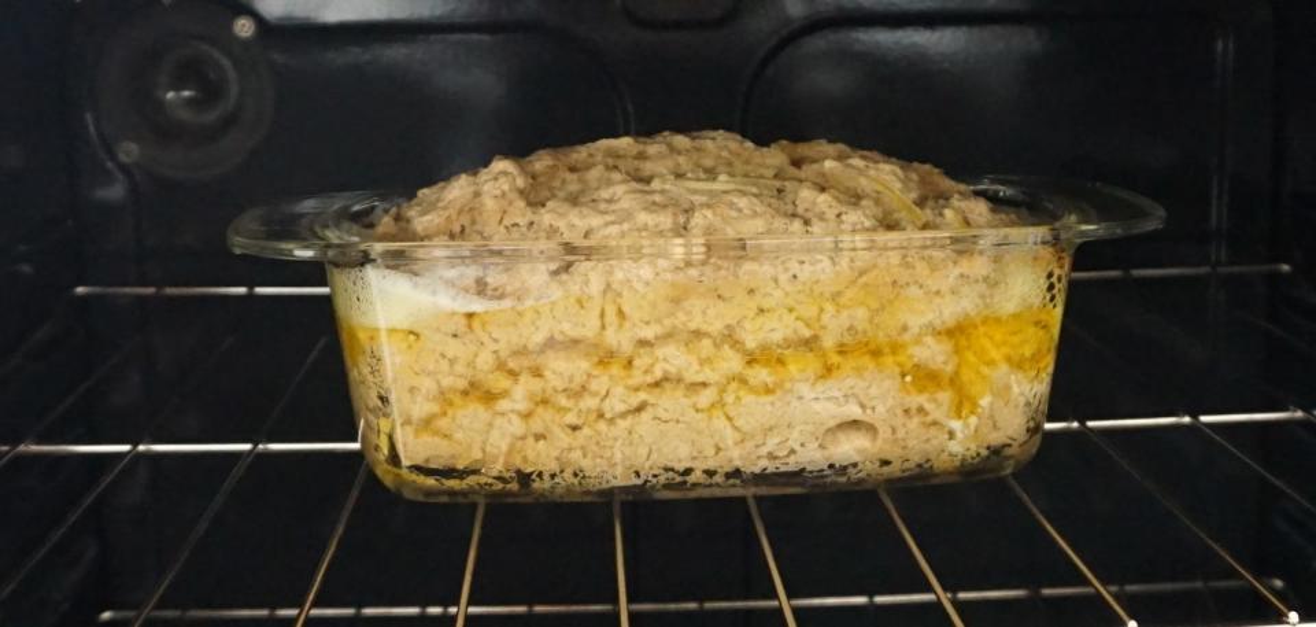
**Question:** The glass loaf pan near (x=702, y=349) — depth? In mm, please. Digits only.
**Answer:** 595

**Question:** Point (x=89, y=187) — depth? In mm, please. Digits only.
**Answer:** 690

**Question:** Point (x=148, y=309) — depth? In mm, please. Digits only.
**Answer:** 708

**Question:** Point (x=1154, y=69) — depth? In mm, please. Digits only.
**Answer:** 707

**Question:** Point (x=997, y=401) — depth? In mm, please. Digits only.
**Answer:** 615

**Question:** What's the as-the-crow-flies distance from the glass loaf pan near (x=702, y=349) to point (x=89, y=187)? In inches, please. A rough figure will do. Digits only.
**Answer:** 9

